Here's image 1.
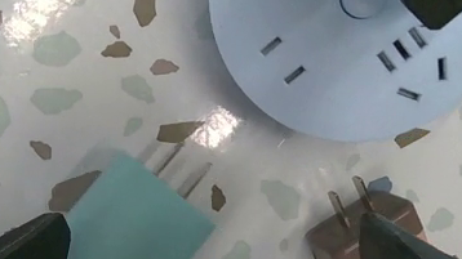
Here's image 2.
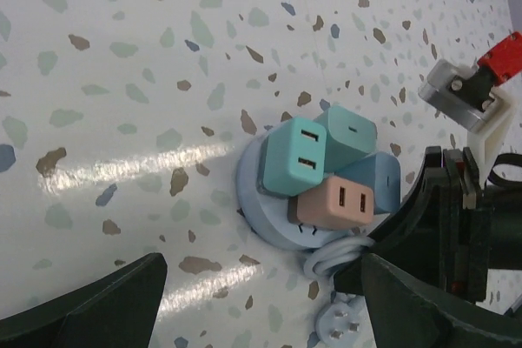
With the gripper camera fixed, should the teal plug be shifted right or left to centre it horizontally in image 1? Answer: right
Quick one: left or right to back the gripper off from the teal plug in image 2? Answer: left
